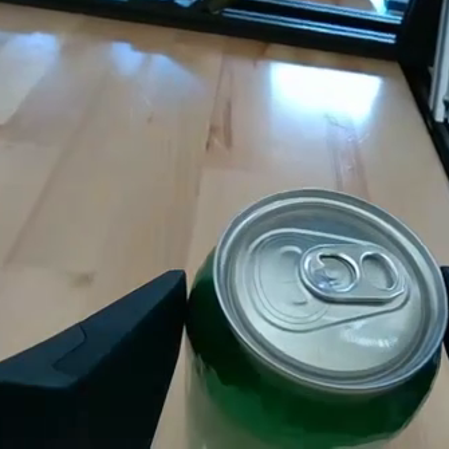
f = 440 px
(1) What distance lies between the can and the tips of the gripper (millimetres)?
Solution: 21 mm
